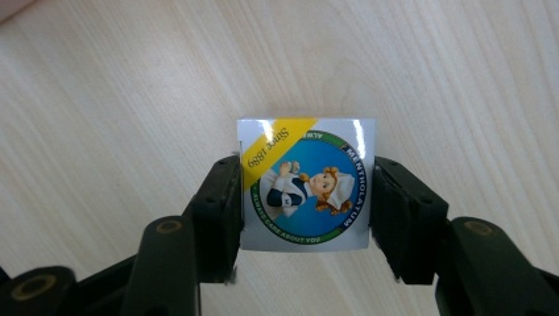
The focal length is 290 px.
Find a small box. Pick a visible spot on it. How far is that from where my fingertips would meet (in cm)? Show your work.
Where the fingertips would meet: at (301, 174), depth ≈ 11.2 cm
Small box: at (307, 154), depth ≈ 9.5 cm
Forward = object depth - fingertip depth = 9.5 - 11.2 = -1.7 cm
Right of the fingertips ≈ 0.1 cm
Down from the fingertips ≈ -0.8 cm
Straight-line distance = √(forward² + right² + down²) = √((-1.7)² + 0.1² + (-0.8)²) = 1.9 cm
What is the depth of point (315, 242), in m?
0.098
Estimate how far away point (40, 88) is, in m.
0.167
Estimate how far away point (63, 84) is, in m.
0.167
